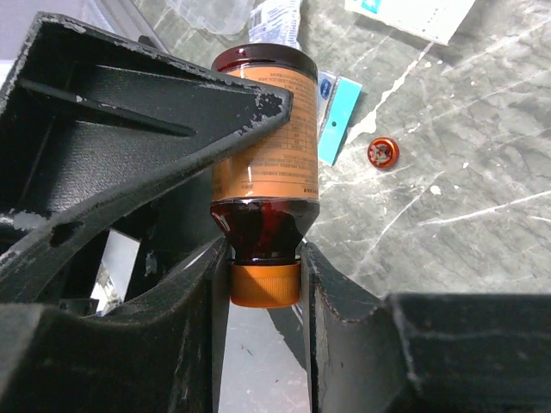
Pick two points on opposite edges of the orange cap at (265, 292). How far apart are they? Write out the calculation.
Real span ~ 1.6 cm
Edges: (265, 266), (266, 307)
Span in the image = sqrt((266 - 265)**2 + (307 - 266)**2) = 41 px
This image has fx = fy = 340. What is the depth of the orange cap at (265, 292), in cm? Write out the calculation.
Depth = focal length * real span / span in the image = 340 * 1.6 / 41 = 13.3 cm
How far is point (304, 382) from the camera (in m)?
0.40
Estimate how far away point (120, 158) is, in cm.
10.5
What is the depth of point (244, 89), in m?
0.11
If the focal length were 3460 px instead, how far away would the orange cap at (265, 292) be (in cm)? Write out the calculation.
Depth = focal length * real span / span in the image = 3460 * 1.6 / 41 = 135.0 cm
